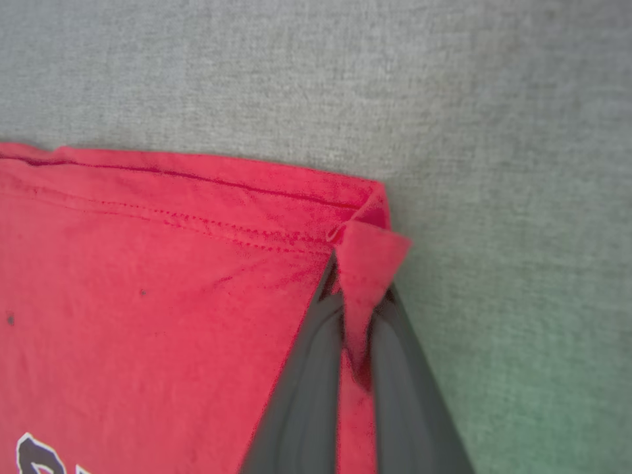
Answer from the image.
[request] please estimate depth for the point at column 185, row 345
[reply] Around 4.8 inches
[request] Checking: how far is the point at column 216, row 93 from my camera right now?
[reply] Around 4.2 inches
[request] What's the z-distance of the point at column 317, row 212 from the camera?
[reply] Around 3.8 inches
[request] What depth would a depth sensor at the camera report for the point at column 109, row 145?
[reply] Around 5.0 inches
[request] Work out how far the point at column 618, row 428 is from the point at column 189, row 70.
[reply] Around 6.4 inches
